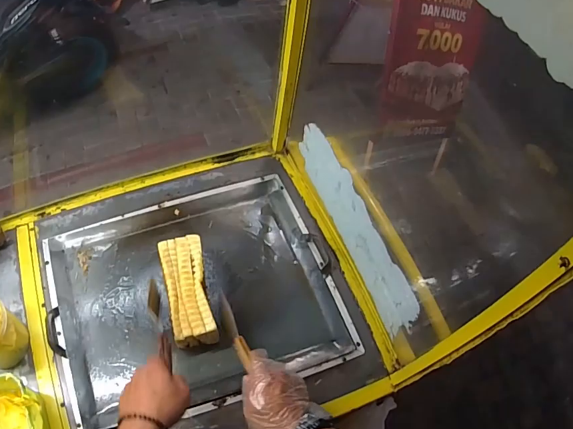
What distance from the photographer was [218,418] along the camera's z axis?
1.977 ft

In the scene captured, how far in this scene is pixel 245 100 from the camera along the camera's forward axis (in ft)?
7.524

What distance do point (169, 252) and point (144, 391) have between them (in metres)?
0.305

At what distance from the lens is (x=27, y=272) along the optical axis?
27.06 inches

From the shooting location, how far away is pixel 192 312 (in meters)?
0.640

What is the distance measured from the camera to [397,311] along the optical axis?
0.668 meters

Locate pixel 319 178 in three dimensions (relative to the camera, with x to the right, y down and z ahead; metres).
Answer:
(0.068, -0.074, 0.828)

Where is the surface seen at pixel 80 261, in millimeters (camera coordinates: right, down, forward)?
(-396, 84, 722)

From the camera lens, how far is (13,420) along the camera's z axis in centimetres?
49.4

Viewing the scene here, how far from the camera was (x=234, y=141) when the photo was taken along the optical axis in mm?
2080

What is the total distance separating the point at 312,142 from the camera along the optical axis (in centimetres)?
80.6

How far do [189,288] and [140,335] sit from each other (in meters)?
0.133

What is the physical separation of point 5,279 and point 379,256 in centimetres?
71.6

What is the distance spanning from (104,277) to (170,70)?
6.513 ft

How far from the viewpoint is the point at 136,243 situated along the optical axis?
0.776 metres

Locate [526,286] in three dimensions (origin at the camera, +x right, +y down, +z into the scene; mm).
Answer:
(262, 62, 382)
